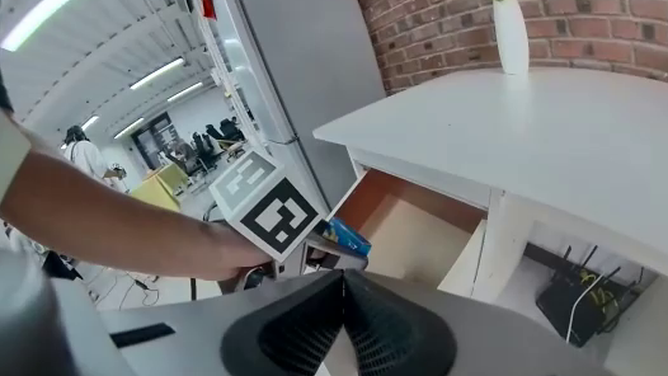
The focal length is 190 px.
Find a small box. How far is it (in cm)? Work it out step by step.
Pixel: (257, 196)
Edges: (239, 230), (290, 179)
Size in pixels = √((290 - 239)² + (230 - 179)²) = 72 px
Real size ≈ 6.5 cm
Depth = focal length × real size / size in pixels = 190 × 6.5 / 72 = 17.2 cm
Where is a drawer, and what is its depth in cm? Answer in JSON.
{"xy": [417, 230], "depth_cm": 39.4}
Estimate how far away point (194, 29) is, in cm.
257.1
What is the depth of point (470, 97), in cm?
27.9
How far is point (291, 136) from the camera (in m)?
0.704
